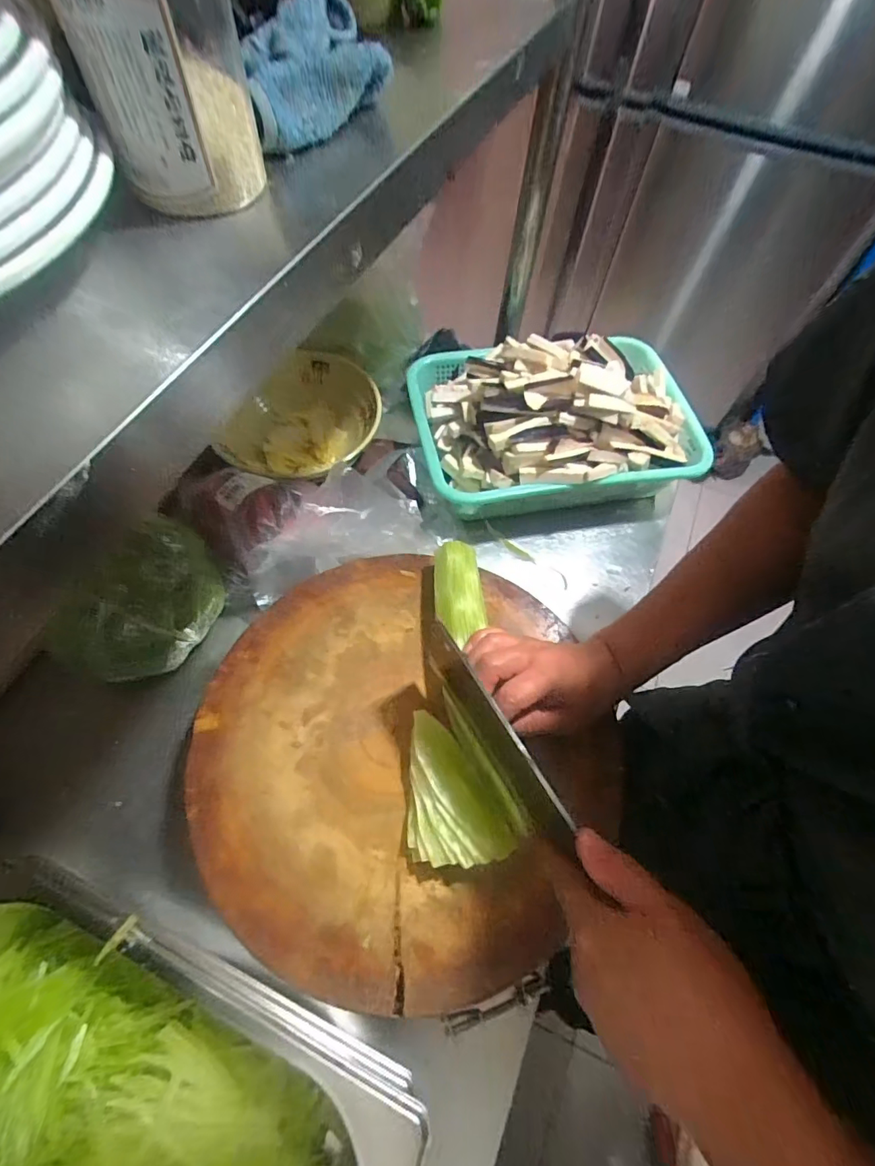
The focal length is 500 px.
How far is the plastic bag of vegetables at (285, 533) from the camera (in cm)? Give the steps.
Opposite edges: (191, 528), (411, 455)
True size ≈ 24.9 cm
Apparent size = √((411 − 191)² + (528 − 455)²) = 232 px
Depth = focal length × true size ÷ apparent size = 500 × 24.9 ÷ 232 = 53.7 cm
